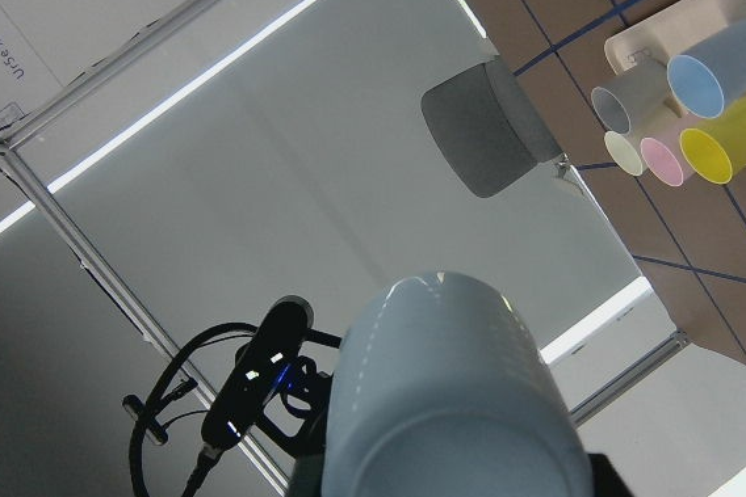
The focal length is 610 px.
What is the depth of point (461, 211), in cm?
225.1
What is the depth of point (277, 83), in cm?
209.3
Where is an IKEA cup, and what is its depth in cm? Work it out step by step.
Pixel: (627, 101)
Opposite edges: (621, 74), (646, 118)
Size in the image = √((646 - 621)² + (118 - 74)²) = 51 px
Real size ≈ 6.9 cm
Distance from the camera = focal length · real size / size in the image = 610 · 6.9 / 51 = 82.5 cm
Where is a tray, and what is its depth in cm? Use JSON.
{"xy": [725, 1], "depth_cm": 62.5}
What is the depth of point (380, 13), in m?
2.094
